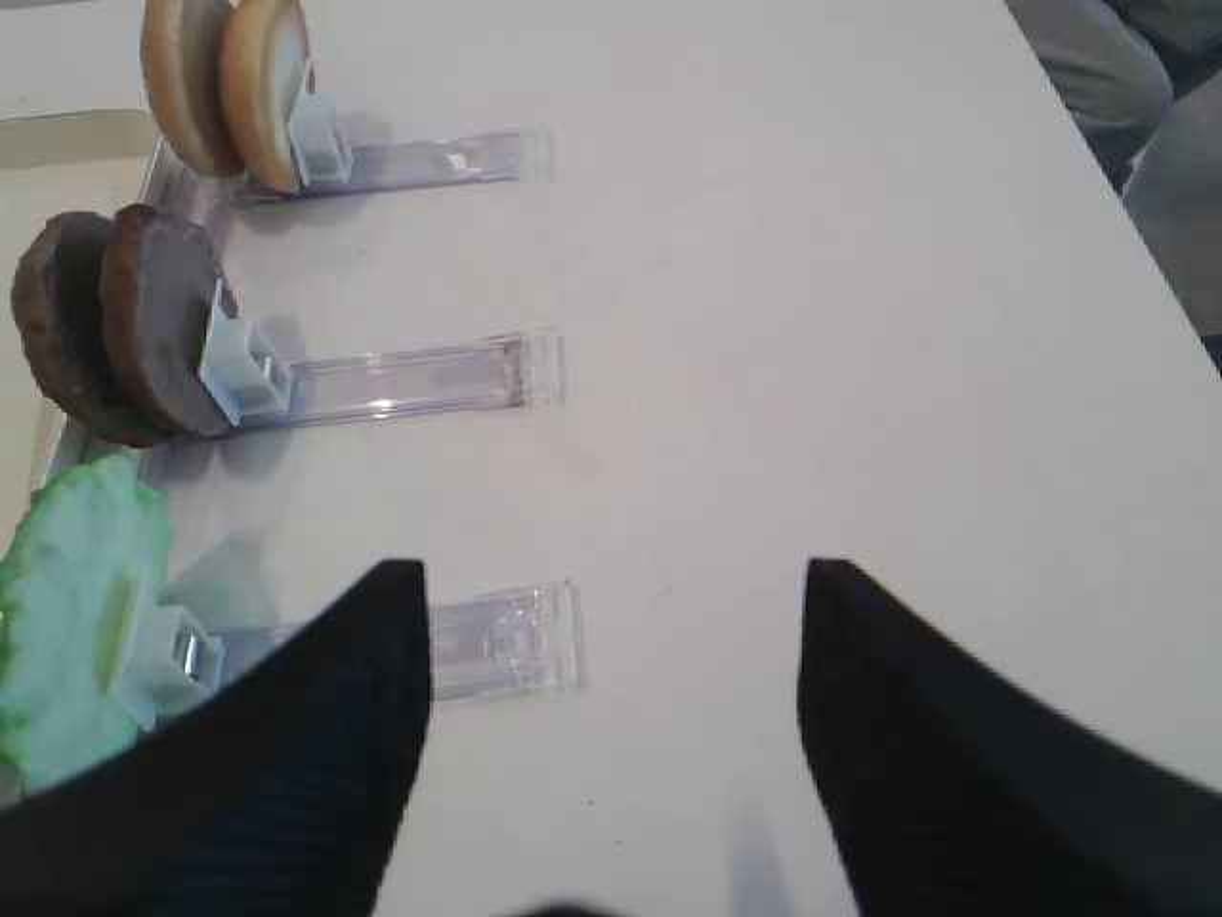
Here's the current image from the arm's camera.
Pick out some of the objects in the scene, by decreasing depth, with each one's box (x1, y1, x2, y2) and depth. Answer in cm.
clear plastic rail: [223, 130, 552, 208]; 49.6 cm
toy bread slice: [220, 0, 309, 193]; 41.7 cm
clear plastic rail: [235, 331, 563, 434]; 41.0 cm
toy bread slice: [141, 0, 244, 178]; 40.9 cm
brown toy patty: [99, 204, 231, 437]; 34.3 cm
clear plastic rail: [212, 583, 586, 699]; 33.6 cm
brown toy patty: [11, 212, 170, 447]; 32.9 cm
green toy lettuce: [0, 455, 172, 795]; 26.3 cm

